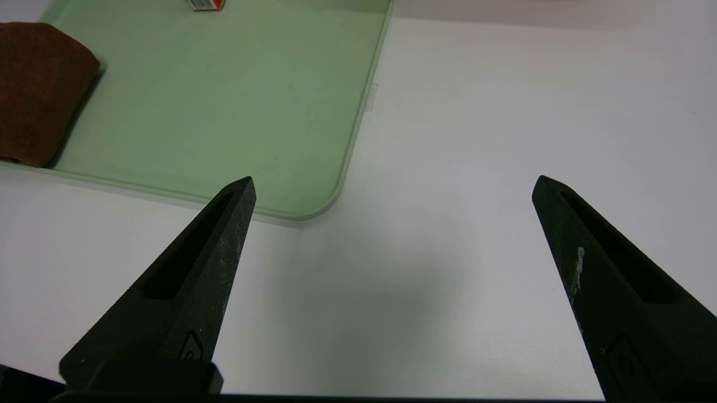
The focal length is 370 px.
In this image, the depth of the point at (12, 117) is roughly 29 centimeters.
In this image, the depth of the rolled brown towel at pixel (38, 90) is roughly 31 centimeters.
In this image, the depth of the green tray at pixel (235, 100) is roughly 33 centimeters.
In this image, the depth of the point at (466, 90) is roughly 30 centimeters.
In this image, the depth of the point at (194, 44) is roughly 36 centimeters.
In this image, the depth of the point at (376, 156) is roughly 29 centimeters.
